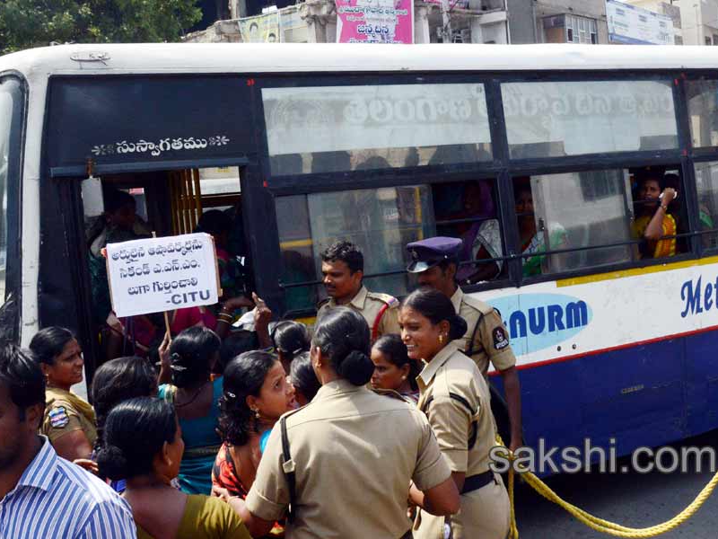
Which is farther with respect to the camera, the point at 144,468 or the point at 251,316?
the point at 251,316

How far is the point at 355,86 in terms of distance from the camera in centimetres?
532

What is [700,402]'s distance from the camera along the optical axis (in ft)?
21.1

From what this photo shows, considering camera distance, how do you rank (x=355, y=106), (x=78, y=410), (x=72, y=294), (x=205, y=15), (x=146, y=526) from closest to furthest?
1. (x=146, y=526)
2. (x=78, y=410)
3. (x=72, y=294)
4. (x=355, y=106)
5. (x=205, y=15)

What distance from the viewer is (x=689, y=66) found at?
6.52m

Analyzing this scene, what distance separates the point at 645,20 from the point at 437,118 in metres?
34.3

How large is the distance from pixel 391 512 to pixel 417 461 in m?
0.19

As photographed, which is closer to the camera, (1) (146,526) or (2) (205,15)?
(1) (146,526)

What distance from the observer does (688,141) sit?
6.48 metres

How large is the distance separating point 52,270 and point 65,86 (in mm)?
917

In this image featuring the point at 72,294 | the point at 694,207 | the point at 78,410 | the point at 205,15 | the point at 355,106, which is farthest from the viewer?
the point at 205,15

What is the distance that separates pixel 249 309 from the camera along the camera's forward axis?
505cm

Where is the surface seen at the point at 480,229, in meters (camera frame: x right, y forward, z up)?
(0.76, 5.70, 0.25)

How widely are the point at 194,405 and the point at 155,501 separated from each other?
3.67 ft

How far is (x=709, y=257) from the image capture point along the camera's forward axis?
6.51 metres

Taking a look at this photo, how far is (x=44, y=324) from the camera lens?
4.40 metres

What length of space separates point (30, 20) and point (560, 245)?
1039 centimetres

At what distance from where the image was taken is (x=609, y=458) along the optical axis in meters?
6.08

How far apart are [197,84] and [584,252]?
2.74 metres

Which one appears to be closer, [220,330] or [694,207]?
[220,330]

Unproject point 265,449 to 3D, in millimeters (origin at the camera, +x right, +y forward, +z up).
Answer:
(-302, 2951, -579)

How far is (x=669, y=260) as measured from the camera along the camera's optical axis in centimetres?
631

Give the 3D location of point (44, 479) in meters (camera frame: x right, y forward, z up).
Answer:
(-0.74, 2.15, -0.49)
